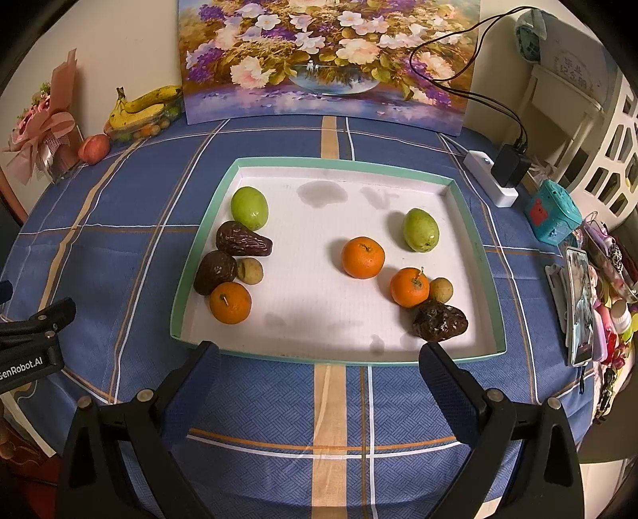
[request] Is the tray at [339, 165] more in the foreground than the point at [449, 165]?
[reply] Yes
[request] Give the depth of the point at [203, 423] relative to the camera. (in metres) No need to be exact.
[reply] 0.16 meters
[request] closer to camera: the point at [268, 323] or the point at [261, 233]?
[reply] The point at [268, 323]
